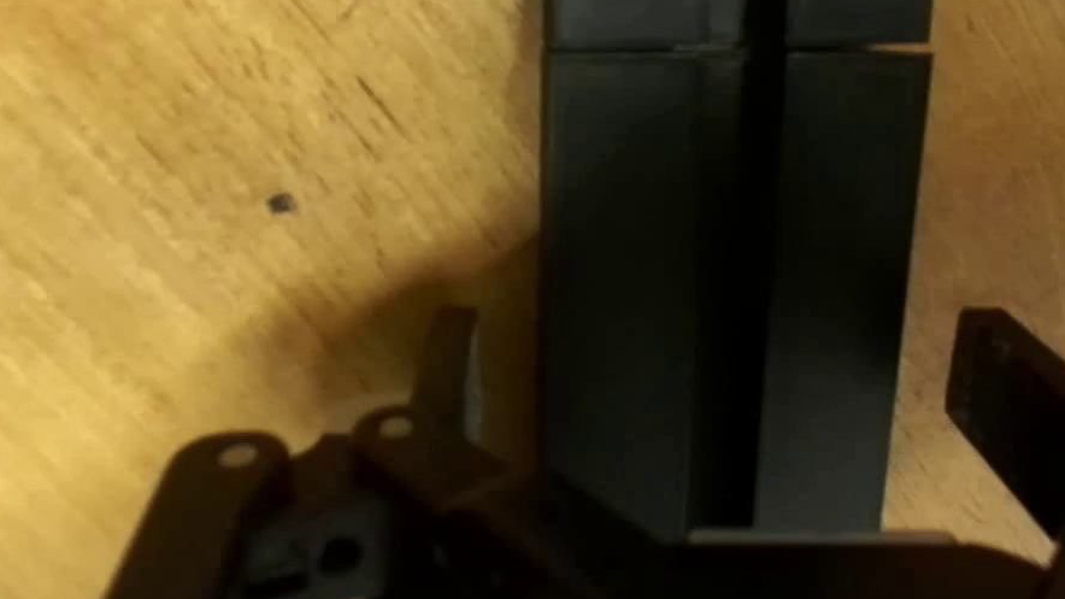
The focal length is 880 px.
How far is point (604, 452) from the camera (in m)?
0.160
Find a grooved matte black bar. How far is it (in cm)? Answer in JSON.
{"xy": [855, 92], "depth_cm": 14.9}
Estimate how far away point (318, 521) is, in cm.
11.0
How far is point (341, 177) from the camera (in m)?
0.152
